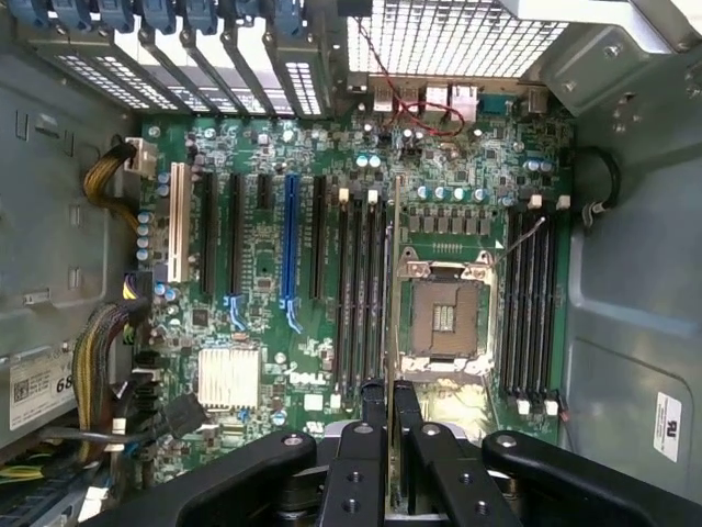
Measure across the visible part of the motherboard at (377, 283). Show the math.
True span ≈ 30.3 cm
Edge pixels: (154, 298), (565, 272)
Span in the image = √((565 - 154)² + (298 - 272)²) = 412 px
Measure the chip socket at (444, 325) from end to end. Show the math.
True span ≈ 5.6 cm
Edge pixels: (443, 359), (446, 283)
Span in the image = √((446 - 443)² + (359 - 283)²) = 76 px
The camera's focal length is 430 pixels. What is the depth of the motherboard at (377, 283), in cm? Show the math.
Distance from the camera = focal length × true span / span in the image = 430 × 30.3 / 412 = 31.6 cm
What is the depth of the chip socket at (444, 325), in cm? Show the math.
Distance from the camera = focal length × true span / span in the image = 430 × 5.6 / 76 = 31.7 cm
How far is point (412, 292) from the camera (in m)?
0.319
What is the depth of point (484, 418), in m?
0.322
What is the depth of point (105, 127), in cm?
28.9
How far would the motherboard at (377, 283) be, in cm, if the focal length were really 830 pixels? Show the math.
Distance from the camera = focal length × true span / span in the image = 830 × 30.3 / 412 = 61.0 cm
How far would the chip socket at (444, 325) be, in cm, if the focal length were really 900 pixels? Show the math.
Distance from the camera = focal length × true span / span in the image = 900 × 5.6 / 76 = 66.3 cm
